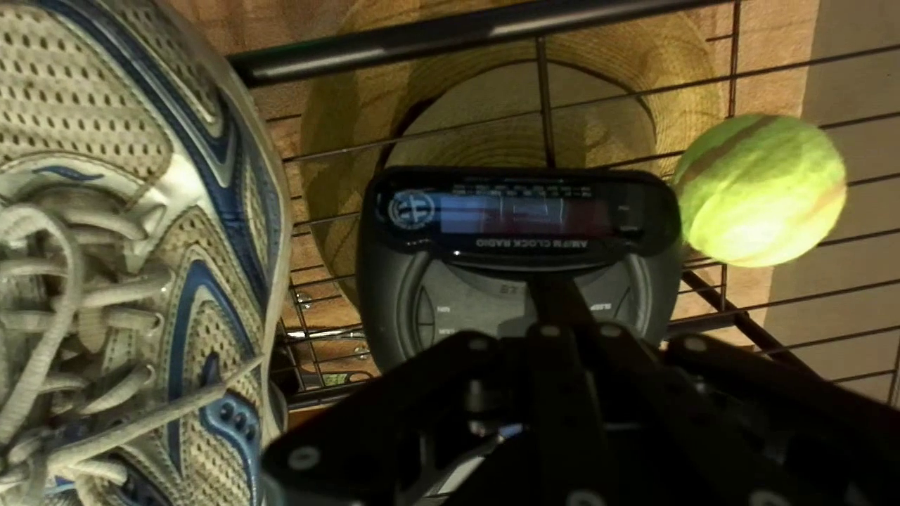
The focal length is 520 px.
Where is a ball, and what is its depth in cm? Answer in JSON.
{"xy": [762, 189], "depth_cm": 20.4}
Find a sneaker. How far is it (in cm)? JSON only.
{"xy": [141, 246], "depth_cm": 17.5}
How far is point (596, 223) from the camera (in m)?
0.201
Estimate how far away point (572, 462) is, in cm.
7.6
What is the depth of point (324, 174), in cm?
34.9
